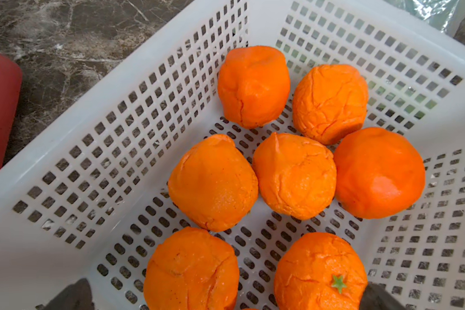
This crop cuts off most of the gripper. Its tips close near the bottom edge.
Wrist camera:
Going 71 millimeters along the direction the fingers point: short of the white basket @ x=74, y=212 still?
Yes

Going 100 millimeters along the direction the fingers point: short of the orange @ x=320, y=283 still?
No

How far across, left or right, is the white basket from the jaws, in mm? Count right as positive.
-107

How far must I translate sideways so my jaws align with the orange @ x=320, y=283, in mm? Positive means right.
65

